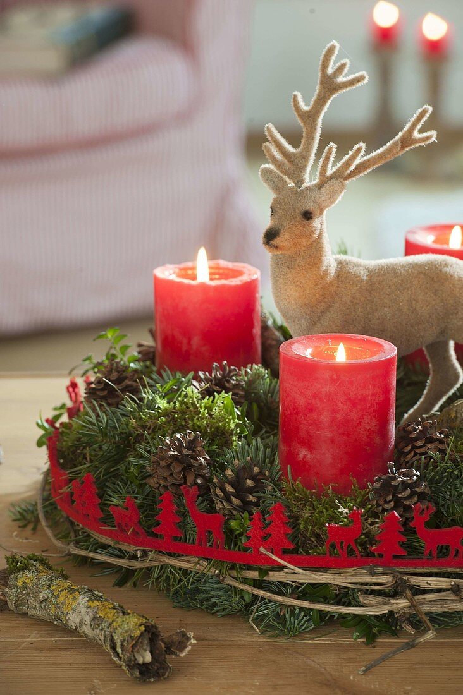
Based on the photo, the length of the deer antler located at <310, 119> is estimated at 9.1 cm.
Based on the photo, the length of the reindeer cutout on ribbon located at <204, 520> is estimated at 4.2 cm.
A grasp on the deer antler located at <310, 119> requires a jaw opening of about 5.4 cm.
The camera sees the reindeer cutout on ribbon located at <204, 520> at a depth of 75.7 cm.
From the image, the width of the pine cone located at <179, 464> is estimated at 4.0 cm.
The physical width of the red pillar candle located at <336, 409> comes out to 6.8 cm.
